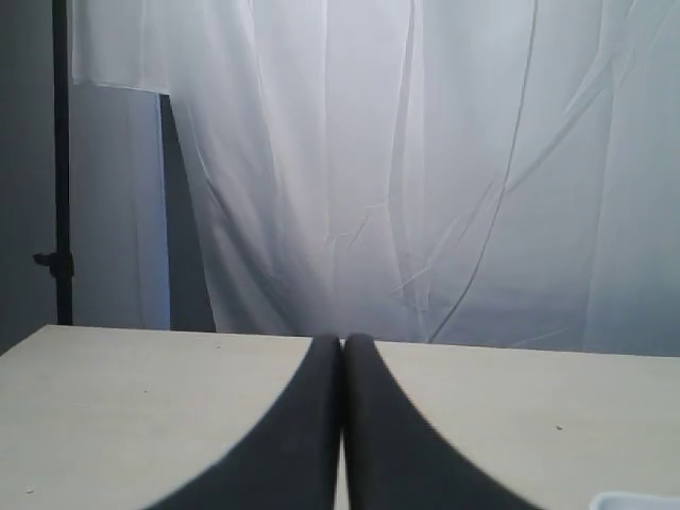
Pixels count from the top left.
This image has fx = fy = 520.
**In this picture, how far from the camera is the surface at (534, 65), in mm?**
About 754 mm.

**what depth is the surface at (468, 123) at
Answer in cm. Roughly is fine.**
Roughly 78 cm from the viewpoint.

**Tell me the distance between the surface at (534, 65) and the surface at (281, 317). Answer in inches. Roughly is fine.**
I'd say 23 in.

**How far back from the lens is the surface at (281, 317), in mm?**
About 958 mm.

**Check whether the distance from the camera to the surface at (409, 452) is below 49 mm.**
no

